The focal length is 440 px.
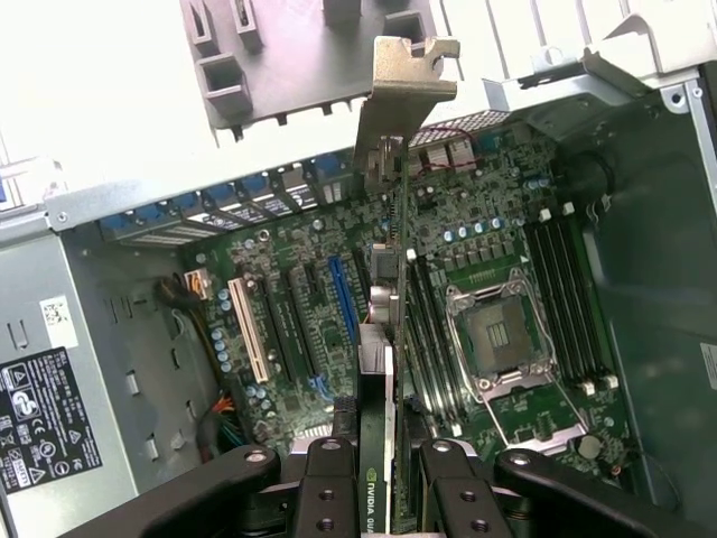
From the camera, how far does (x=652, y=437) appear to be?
35.0 centimetres

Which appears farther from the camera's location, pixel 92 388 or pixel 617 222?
pixel 617 222

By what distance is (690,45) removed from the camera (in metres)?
0.218

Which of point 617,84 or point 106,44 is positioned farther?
point 106,44

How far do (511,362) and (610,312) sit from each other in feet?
0.299

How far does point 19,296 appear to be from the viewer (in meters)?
0.218

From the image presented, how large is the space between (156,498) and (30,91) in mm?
432

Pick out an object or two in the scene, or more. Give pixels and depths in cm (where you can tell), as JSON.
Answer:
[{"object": "gpu", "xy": [390, 336]}, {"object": "motherboard", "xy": [301, 325], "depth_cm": 36.7}, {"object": "bracket", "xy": [406, 79]}]

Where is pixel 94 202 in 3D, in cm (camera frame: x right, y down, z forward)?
(-12.8, -3.5, 21.3)

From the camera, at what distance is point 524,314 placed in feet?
1.217

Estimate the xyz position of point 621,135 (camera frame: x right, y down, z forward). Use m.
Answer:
(0.172, -0.091, 0.285)

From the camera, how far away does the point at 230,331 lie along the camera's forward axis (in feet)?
1.198

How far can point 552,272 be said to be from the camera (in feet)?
1.214

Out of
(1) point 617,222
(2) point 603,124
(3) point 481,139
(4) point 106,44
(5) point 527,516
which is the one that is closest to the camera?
(5) point 527,516

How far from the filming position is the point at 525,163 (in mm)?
369

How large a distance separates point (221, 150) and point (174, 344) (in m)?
0.164

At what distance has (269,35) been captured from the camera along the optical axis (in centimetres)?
37.6

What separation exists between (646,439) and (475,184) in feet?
0.834
